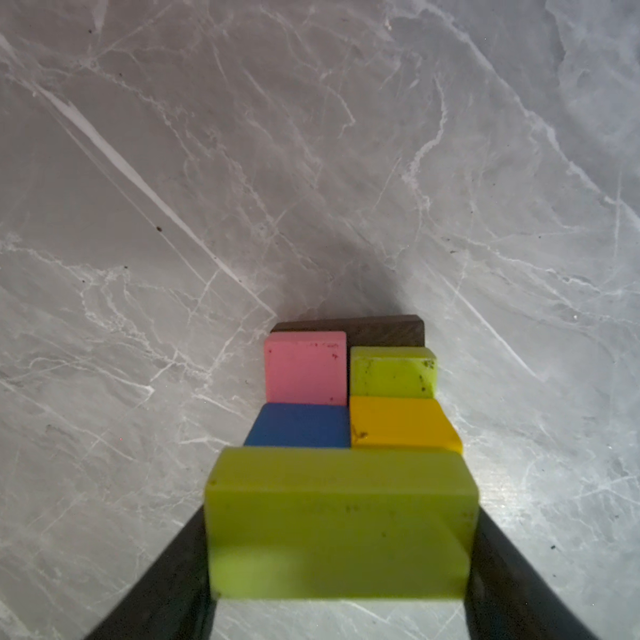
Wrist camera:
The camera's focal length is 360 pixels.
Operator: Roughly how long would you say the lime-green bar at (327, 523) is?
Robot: roughly 6.0 centimetres
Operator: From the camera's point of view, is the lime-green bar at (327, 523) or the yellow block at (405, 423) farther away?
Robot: the yellow block
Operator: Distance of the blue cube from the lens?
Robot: roughly 11.2 centimetres
